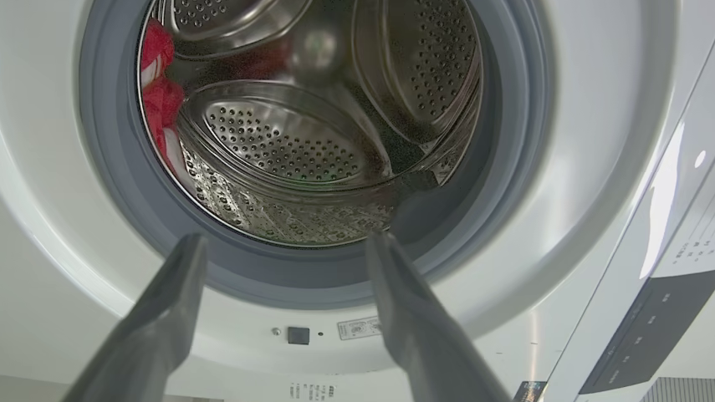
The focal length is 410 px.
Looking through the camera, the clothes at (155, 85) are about 47.2 centimetres away.
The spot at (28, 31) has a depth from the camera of 26.5 centimetres.
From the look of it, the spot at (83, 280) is 35.5 centimetres from the camera.
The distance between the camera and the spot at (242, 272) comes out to 38.3 centimetres.
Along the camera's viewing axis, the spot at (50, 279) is 34.8 centimetres out.
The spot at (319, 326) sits 41.0 centimetres from the camera.
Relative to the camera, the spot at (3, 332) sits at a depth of 38.4 centimetres.
